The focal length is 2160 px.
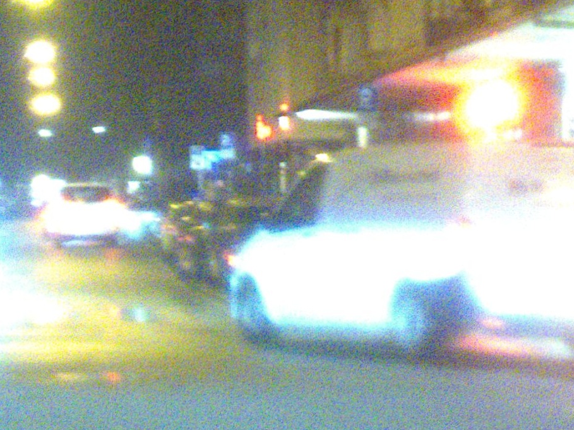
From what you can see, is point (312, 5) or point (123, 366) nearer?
point (123, 366)

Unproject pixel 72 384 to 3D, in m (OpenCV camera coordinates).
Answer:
(-1.41, 1.11, 14.26)

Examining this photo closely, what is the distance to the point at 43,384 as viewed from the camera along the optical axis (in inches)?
571

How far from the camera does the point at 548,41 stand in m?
30.9

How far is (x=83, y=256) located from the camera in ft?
218

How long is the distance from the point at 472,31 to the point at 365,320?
63.2 feet

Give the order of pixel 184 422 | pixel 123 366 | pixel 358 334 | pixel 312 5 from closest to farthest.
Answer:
pixel 184 422 → pixel 123 366 → pixel 358 334 → pixel 312 5

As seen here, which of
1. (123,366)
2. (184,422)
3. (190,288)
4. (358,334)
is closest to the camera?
(184,422)

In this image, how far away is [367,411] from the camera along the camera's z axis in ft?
42.4

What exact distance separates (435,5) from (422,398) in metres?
31.9

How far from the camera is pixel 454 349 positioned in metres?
17.1

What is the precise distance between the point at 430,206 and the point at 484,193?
33.3 inches

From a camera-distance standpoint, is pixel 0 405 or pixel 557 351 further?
pixel 557 351

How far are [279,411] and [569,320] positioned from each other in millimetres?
4621

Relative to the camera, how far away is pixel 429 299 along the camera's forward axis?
57.5ft

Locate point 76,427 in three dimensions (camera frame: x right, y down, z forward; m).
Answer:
(-1.18, 1.19, 12.16)

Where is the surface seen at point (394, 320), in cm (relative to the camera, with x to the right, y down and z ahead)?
(91, 89, 1834)

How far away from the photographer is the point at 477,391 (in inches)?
570

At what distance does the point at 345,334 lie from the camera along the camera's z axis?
1940 centimetres

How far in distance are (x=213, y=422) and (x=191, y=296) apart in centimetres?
2206

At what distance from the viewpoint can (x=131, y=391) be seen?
13.9 metres

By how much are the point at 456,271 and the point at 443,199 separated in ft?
2.31

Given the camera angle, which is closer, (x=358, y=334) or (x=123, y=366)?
(x=123, y=366)
